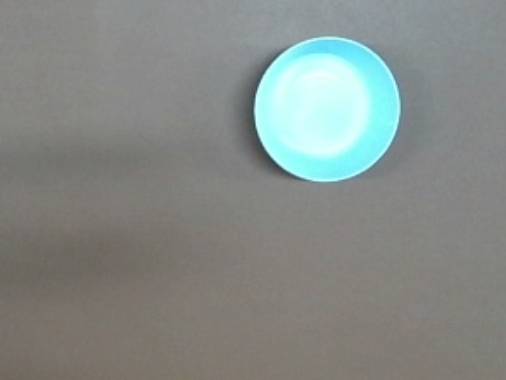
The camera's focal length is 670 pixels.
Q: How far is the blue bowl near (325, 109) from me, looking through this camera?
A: Somewhere near 58.8 centimeters.
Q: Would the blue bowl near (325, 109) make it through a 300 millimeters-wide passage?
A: yes
